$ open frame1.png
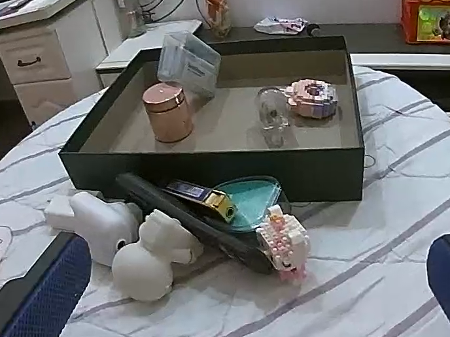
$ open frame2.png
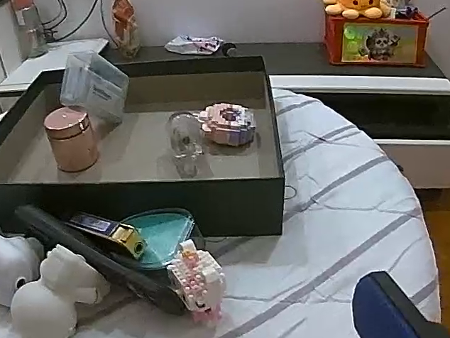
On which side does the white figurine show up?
left
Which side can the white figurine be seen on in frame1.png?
left
